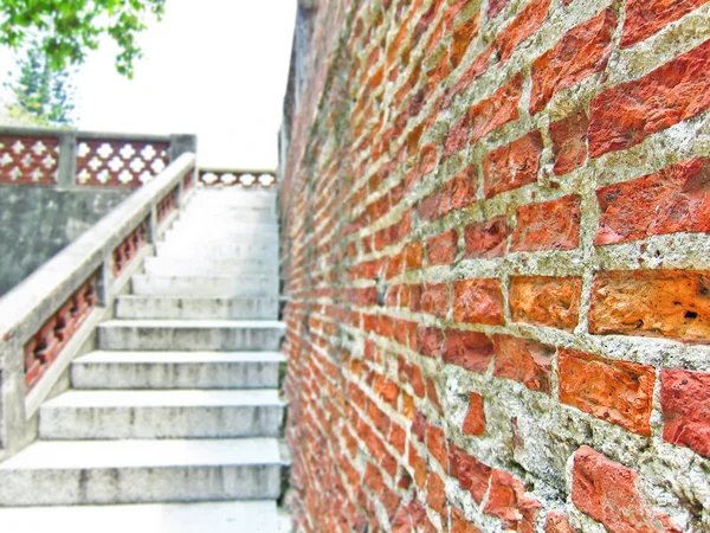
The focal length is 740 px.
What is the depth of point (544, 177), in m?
1.88
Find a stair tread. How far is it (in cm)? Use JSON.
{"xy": [168, 398], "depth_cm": 447.3}
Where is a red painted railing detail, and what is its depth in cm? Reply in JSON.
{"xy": [57, 333], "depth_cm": 444.1}
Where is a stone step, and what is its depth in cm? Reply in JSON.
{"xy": [160, 415], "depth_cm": 433.1}
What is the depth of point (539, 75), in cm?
189.7
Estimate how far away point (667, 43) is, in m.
1.72
